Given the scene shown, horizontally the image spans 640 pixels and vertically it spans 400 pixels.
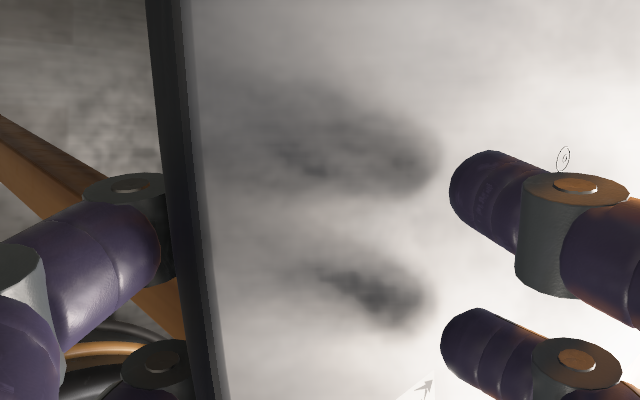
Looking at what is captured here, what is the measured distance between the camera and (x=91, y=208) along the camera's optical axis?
0.358 ft

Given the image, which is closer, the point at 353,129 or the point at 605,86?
the point at 353,129

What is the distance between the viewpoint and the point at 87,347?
2.429ft

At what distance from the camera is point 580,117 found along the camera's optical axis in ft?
0.639

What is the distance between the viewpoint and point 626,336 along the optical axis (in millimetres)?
284

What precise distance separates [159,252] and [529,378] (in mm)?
88

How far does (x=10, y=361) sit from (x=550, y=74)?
160mm

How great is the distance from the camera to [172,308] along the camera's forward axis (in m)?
0.327

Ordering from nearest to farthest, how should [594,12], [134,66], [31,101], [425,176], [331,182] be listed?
[331,182], [425,176], [594,12], [31,101], [134,66]

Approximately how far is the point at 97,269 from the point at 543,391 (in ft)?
0.323

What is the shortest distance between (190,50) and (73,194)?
377 millimetres

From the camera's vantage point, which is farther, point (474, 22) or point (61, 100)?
point (61, 100)

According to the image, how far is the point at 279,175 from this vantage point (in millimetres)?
117

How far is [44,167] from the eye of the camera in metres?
0.500

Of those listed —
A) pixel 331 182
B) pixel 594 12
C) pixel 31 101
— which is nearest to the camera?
pixel 331 182

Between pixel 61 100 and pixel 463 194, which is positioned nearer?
pixel 463 194

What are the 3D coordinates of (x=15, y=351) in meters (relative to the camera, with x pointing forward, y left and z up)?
(0.072, 0.037, -0.019)

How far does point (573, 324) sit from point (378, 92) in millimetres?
158

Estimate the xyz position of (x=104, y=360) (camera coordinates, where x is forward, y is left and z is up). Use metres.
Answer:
(0.745, 0.275, -0.204)

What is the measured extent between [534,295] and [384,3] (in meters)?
0.128

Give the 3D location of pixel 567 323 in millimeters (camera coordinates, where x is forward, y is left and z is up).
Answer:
(232, -98, -49)

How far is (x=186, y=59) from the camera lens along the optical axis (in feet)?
0.321

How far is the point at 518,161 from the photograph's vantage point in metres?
0.132
